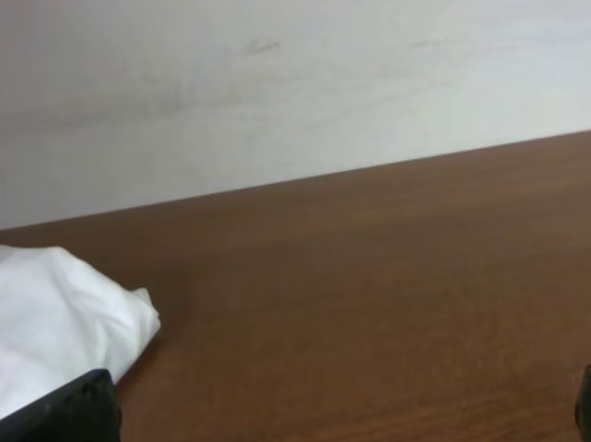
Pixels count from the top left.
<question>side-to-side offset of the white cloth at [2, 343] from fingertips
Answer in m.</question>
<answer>left: 0.222</answer>
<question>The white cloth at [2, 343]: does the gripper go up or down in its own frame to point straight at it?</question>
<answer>down</answer>
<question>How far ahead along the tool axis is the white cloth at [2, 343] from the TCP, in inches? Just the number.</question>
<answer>6.4</answer>
